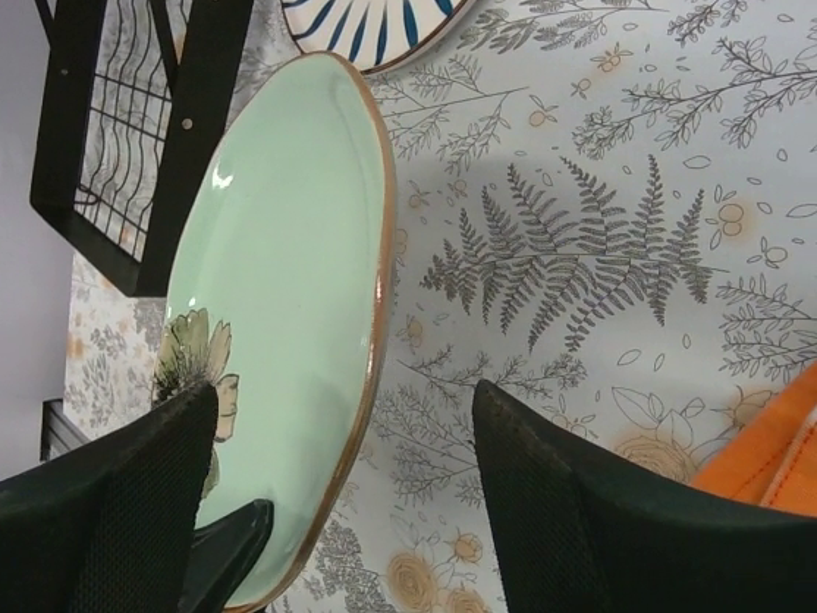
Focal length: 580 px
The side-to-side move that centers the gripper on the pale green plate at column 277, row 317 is 1 inch left.
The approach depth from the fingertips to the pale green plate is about 2 inches.
